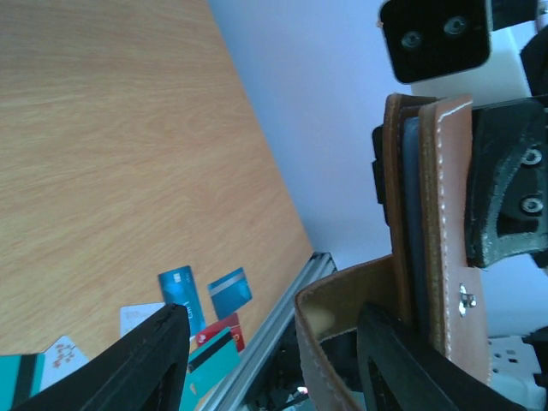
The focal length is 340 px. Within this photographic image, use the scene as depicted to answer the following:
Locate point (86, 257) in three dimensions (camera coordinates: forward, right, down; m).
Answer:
(0.338, -0.188, 0.055)

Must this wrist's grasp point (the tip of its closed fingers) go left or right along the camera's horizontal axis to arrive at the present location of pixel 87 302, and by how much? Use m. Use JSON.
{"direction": "left", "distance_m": 0.182}

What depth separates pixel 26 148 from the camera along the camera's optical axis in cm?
31.9

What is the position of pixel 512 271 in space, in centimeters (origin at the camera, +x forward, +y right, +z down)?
(63.7, 46.3, 13.0)

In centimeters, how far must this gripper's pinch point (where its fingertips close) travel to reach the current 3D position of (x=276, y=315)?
50.0

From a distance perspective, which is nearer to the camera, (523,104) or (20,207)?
(523,104)

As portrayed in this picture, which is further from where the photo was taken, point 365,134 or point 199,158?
point 365,134

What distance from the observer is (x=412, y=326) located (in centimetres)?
8.3

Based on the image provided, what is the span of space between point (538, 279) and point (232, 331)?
57.9 cm

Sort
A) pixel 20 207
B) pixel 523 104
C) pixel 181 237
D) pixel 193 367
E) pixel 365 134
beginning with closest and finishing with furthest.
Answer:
1. pixel 523 104
2. pixel 20 207
3. pixel 193 367
4. pixel 181 237
5. pixel 365 134

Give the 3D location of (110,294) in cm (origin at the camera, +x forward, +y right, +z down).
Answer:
(34.8, -16.9, 9.5)

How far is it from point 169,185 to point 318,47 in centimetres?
40.3

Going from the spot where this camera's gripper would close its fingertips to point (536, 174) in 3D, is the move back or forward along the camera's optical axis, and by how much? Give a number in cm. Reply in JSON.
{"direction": "forward", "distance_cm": 4.4}

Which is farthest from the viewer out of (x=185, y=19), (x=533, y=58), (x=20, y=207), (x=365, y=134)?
(x=365, y=134)

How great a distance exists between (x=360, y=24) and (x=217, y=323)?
557 mm

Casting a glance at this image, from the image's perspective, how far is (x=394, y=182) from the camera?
0.261 feet

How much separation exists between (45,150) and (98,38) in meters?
0.178

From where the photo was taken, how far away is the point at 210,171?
52.9cm

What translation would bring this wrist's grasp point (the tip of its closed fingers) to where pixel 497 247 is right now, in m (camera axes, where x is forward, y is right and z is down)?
(0.016, 0.075, -0.019)

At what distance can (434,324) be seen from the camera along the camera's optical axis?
0.080 meters

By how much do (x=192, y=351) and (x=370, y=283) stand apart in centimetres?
37.8

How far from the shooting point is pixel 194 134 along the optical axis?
20.61 inches

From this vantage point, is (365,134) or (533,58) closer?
(533,58)

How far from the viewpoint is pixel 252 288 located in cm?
53.8

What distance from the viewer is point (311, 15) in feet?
2.052

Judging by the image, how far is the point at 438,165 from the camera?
0.244ft

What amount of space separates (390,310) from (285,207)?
60.3 centimetres
